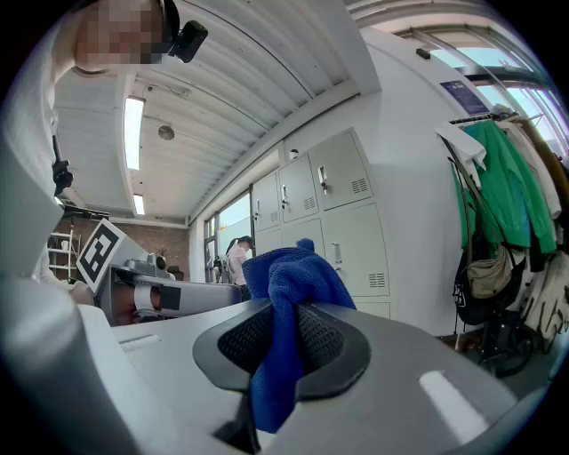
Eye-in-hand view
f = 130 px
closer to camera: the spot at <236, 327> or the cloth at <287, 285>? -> spot at <236, 327>
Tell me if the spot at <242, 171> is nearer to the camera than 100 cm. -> No
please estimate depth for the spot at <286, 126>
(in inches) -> 55.3
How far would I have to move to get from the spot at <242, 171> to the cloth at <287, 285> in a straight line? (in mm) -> 2337
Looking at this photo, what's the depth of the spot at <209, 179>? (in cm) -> 242.8
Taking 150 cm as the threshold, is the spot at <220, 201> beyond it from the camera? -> Yes
